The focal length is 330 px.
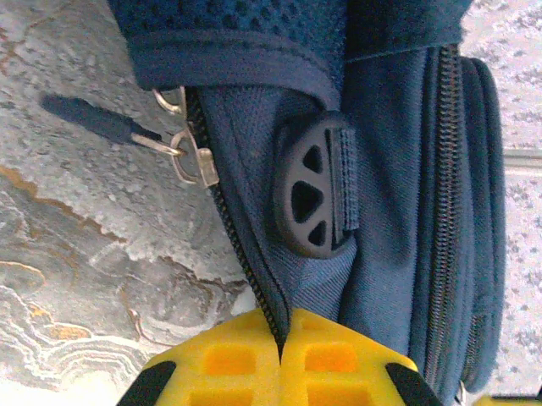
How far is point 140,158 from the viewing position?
0.418 feet

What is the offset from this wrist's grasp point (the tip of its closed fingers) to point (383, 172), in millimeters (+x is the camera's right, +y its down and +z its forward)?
(30, -44, 3)

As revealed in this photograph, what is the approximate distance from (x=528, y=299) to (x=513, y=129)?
0.328 metres

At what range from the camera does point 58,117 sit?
104mm

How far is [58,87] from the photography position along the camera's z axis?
103 millimetres

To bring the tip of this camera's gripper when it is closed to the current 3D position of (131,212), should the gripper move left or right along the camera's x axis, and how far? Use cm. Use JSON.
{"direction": "left", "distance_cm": 5.7}

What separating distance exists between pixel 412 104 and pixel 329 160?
31 millimetres

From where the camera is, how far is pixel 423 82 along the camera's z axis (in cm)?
8.8

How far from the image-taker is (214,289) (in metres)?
0.169

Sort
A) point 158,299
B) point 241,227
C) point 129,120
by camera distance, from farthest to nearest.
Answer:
1. point 158,299
2. point 129,120
3. point 241,227

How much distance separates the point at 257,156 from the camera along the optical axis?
0.225 ft

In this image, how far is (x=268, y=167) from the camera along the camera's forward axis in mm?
70

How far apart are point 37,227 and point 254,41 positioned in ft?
0.294

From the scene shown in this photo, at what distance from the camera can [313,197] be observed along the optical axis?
0.078m

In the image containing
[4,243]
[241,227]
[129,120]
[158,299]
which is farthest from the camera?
[158,299]

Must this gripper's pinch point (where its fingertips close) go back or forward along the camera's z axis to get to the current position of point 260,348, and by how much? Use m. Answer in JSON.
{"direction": "back", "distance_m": 0.024}

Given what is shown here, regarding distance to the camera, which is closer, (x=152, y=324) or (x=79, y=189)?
(x=79, y=189)

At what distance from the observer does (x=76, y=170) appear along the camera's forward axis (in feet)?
0.361

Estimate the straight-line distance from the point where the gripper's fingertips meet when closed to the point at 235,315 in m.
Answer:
0.098

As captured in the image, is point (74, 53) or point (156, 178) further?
point (156, 178)

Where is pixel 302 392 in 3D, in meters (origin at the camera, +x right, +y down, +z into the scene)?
(0.005, 0.031, 0.054)

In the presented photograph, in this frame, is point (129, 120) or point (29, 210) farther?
point (129, 120)

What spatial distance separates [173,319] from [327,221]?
0.343 ft

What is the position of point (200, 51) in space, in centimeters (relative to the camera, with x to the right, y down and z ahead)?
(-1.4, -2.9, 6.3)

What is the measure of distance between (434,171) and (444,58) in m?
0.030

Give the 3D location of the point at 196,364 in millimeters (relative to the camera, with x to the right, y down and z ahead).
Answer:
(-15, 31, 64)

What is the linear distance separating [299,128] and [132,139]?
79 mm
